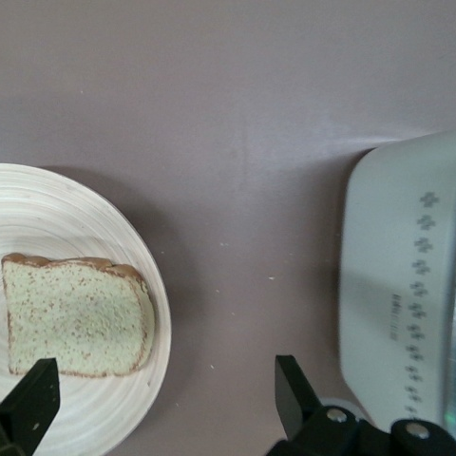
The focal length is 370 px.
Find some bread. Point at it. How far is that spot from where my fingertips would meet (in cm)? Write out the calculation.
Where the fingertips would meet: pixel (167, 363), depth ≈ 16.4 cm
Bread: pixel (80, 311), depth ≈ 33.6 cm
Forward = object depth - fingertip depth = 33.6 - 16.4 = 17.2 cm
Right of the fingertips ≈ -9.1 cm
Down from the fingertips ≈ 1.5 cm
Straight-line distance = √(forward² + right² + down²) = √(17.2² + (-9.1)² + 1.5²) = 19.5 cm
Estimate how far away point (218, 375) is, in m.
0.376
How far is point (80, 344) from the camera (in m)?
0.340
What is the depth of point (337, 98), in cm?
34.2
